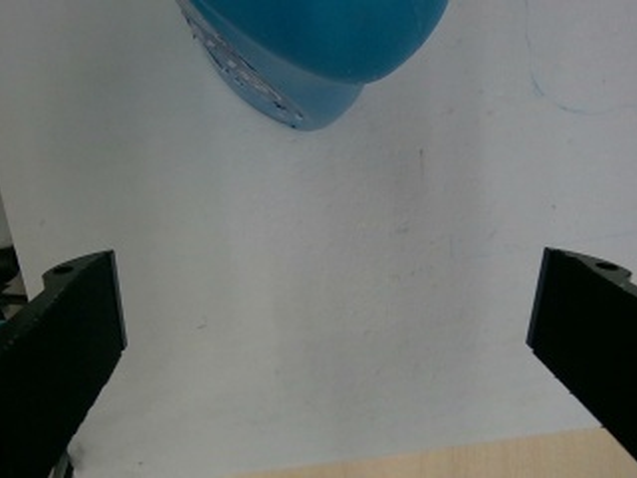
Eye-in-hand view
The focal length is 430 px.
Operator: From the camera, how far is pixel [546, 112]?
Robot: 0.251 m
Operator: What distance is pixel [271, 377] from the camera at?
Robot: 0.260 m
Operator: Please tell me the depth of pixel [317, 355] as seen from the camera.
Robot: 0.261 m
